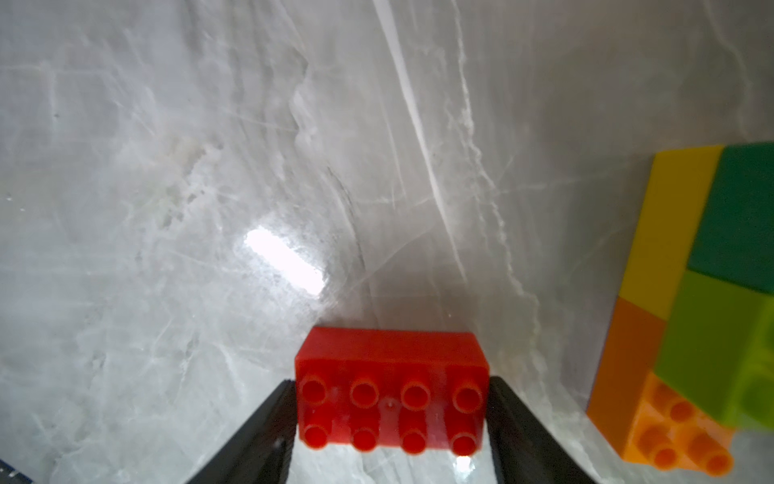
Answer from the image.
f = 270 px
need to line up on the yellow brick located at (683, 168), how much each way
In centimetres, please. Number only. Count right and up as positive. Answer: [8.9, 7.0]
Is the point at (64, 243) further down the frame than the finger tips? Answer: no
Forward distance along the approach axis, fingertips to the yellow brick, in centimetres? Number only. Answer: 2.0
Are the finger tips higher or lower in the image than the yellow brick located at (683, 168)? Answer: lower
